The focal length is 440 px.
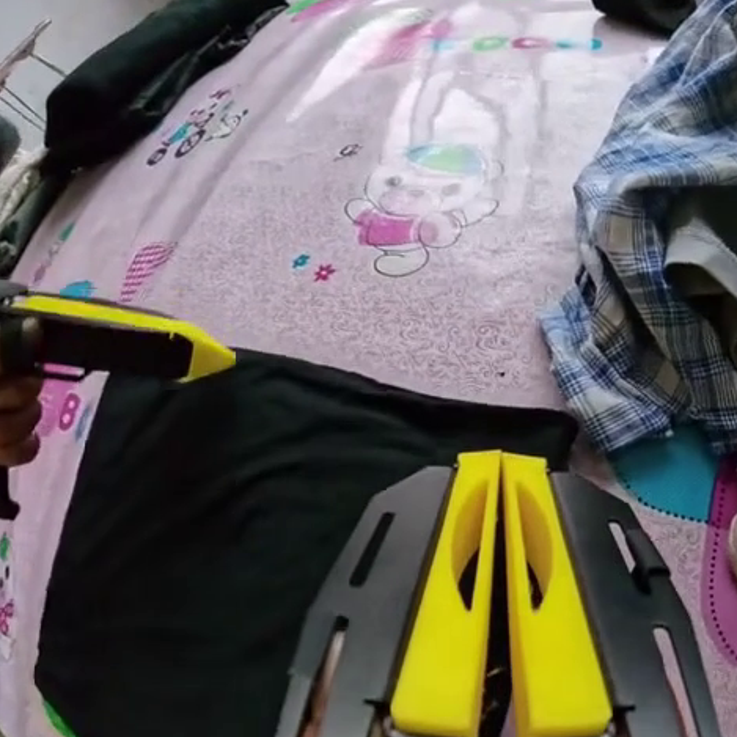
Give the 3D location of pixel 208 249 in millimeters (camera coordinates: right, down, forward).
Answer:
(-145, -108, 388)

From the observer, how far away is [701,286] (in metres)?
0.156

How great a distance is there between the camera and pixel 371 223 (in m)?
0.314

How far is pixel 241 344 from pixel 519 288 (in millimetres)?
188

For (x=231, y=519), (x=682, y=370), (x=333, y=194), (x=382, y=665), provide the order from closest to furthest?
1. (x=382, y=665)
2. (x=682, y=370)
3. (x=231, y=519)
4. (x=333, y=194)

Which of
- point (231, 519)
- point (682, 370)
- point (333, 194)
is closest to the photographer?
point (682, 370)

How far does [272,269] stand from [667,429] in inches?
11.20

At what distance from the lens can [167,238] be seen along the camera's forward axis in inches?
17.42

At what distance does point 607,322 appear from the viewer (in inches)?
7.12

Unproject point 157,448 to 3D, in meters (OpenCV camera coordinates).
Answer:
(-0.137, 0.045, 0.271)

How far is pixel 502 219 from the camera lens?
27.2 centimetres

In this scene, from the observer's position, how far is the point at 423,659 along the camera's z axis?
0.191 feet

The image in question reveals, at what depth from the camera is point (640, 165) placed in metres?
0.168

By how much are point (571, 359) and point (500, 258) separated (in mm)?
93

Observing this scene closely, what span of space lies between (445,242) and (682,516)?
0.213 m

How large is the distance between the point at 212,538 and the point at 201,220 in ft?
1.026

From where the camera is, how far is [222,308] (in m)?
0.338

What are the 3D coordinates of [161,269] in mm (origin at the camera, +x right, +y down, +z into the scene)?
(-203, -99, 415)

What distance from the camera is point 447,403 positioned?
0.202 m

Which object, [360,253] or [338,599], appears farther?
[360,253]

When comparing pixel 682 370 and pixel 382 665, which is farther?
pixel 682 370

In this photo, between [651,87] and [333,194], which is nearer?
[651,87]

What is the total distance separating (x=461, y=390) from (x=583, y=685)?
183 mm
